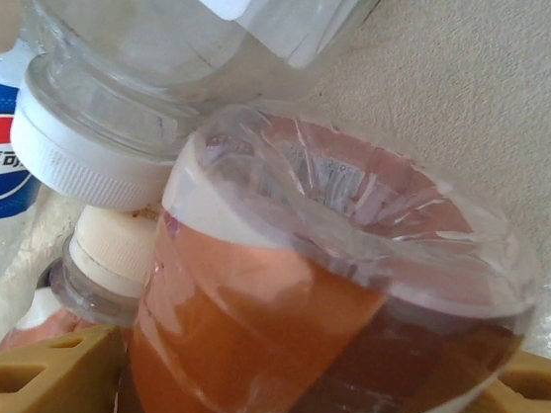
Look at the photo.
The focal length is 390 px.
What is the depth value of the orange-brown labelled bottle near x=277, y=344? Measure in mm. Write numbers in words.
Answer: fifty-six millimetres
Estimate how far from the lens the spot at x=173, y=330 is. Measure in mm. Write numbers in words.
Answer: sixty-three millimetres
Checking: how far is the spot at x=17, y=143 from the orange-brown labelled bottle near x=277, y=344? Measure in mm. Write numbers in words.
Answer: seventy-one millimetres
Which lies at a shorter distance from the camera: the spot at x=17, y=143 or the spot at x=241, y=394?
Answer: the spot at x=241, y=394
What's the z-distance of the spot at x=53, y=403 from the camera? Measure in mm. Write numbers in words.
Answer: sixty-four millimetres
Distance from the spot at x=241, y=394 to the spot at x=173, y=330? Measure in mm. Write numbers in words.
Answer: fifteen millimetres
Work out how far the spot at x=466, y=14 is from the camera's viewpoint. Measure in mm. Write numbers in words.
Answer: eighty-five millimetres
